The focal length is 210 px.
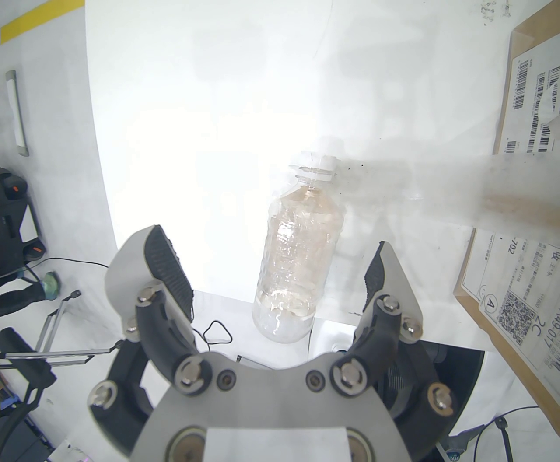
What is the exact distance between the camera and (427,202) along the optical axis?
0.189m

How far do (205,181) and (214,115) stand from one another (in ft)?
0.228

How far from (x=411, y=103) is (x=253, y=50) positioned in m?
0.147

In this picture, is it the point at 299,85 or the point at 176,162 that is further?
the point at 176,162

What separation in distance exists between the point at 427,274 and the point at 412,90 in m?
0.172

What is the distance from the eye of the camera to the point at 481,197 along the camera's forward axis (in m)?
0.174

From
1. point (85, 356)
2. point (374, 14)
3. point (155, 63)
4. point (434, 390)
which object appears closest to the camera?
point (434, 390)

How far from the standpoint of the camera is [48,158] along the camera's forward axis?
3.576ft

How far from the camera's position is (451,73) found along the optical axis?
0.152m

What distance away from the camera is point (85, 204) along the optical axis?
1.127m

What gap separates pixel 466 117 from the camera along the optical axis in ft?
0.523

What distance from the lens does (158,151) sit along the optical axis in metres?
0.242

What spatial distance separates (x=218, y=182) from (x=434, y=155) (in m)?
0.211

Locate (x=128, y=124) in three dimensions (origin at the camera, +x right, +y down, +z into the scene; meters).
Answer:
(-0.172, -0.130, 0.240)

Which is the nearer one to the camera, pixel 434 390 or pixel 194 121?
pixel 434 390

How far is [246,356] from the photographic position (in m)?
1.163

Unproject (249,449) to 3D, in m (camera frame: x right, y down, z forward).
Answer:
(-0.005, 0.047, 0.042)
